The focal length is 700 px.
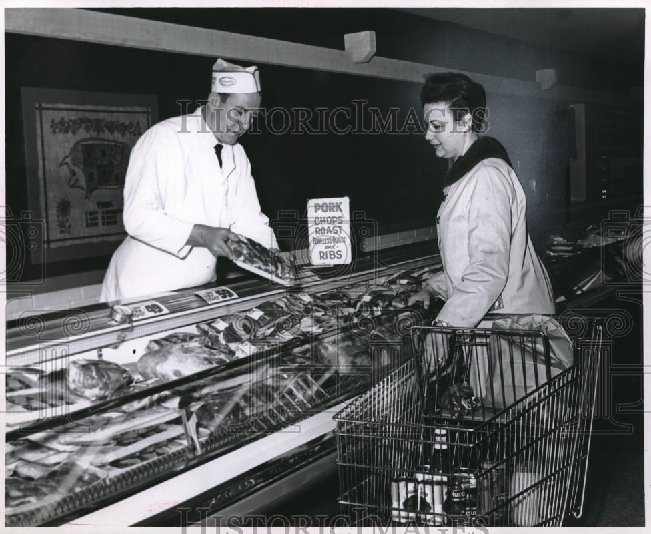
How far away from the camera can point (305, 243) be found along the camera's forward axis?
135 inches

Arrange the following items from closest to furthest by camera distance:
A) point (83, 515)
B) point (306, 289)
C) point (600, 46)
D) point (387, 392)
point (83, 515) → point (387, 392) → point (306, 289) → point (600, 46)

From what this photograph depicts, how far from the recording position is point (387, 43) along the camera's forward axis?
3.80 meters

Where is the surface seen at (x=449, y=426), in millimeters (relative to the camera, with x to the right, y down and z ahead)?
(437, 559, 2453)

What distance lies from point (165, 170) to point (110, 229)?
1.14 ft

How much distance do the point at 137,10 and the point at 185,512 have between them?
1.91m

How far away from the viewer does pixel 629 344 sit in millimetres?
4334

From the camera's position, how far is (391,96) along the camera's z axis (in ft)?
12.4

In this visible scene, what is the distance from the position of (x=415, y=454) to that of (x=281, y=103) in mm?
1672

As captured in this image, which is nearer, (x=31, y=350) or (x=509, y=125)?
(x=31, y=350)

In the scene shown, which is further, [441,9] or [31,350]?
[441,9]

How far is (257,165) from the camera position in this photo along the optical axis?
10.6 ft

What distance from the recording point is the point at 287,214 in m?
3.38

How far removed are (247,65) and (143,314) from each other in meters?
1.20

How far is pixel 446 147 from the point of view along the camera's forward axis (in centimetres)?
323

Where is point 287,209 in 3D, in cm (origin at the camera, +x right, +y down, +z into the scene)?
(-18, -28, 338)

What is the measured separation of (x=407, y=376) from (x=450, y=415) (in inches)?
11.4

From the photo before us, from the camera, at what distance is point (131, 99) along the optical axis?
2.71m

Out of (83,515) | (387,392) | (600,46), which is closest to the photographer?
(83,515)

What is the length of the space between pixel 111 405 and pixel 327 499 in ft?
4.05

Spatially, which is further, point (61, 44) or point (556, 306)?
point (556, 306)

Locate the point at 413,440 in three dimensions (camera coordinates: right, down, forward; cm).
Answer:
(30, 59, 236)

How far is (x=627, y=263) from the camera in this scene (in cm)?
384
